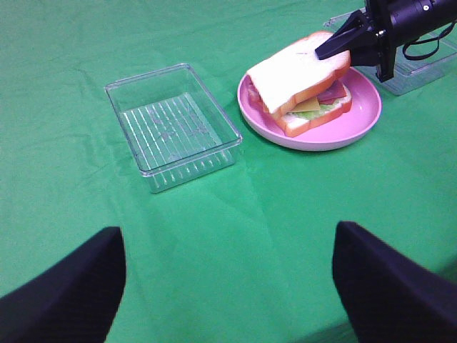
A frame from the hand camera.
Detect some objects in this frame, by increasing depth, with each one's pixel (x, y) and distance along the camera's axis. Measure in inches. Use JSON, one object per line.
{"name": "pink plate", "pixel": [350, 126], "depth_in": 20.3}
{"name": "clear plastic container", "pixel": [176, 133], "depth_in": 20.4}
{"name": "clear plastic container", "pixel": [409, 76], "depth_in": 21.6}

